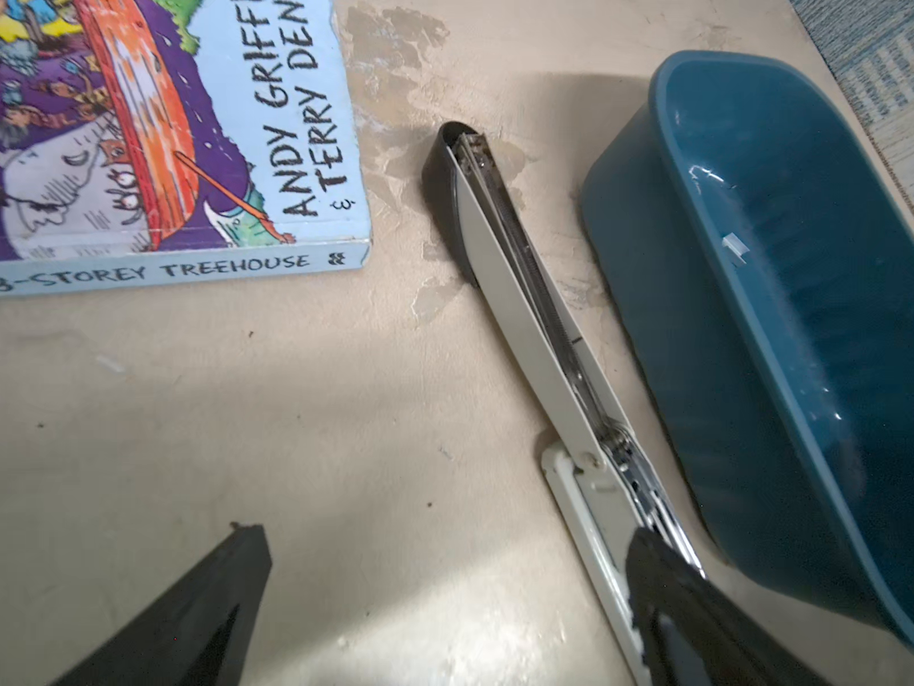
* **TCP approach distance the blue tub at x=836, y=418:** 12 cm
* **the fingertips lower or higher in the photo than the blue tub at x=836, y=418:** lower
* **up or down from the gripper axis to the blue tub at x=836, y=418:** down
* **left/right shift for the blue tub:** 24 cm right
